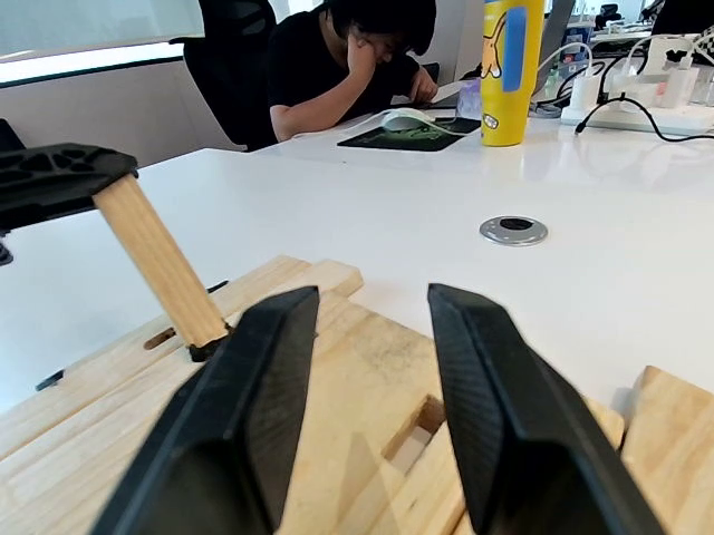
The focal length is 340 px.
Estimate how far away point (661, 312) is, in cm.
20.7
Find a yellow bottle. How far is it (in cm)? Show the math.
Position in the image: (511, 21)
Endpoints: (483, 71), (536, 73)
Size in pixels = sqrt((536 - 483)^2 + (73 - 71)^2) = 53 px
Real size: about 7.6 cm
Depth = focal length * real size / size in pixels = 340 * 7.6 / 53 = 48.8 cm
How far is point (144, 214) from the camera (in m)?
0.196
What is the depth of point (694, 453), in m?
0.121
